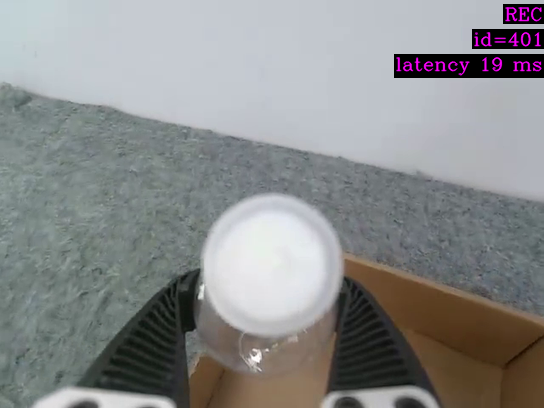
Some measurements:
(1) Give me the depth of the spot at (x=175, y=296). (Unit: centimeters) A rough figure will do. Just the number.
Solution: 10
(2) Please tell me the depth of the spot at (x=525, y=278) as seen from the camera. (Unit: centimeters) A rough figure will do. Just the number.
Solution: 28
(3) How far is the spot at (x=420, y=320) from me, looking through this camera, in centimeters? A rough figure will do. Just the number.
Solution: 23
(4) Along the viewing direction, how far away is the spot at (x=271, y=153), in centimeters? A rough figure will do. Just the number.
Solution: 36
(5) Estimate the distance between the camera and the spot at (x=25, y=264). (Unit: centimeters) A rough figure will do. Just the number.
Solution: 27
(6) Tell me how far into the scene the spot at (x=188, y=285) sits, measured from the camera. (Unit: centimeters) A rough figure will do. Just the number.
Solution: 11
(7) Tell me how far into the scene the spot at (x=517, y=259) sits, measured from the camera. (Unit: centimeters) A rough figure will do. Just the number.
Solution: 29
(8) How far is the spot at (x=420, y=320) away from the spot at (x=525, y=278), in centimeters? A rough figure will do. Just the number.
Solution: 10
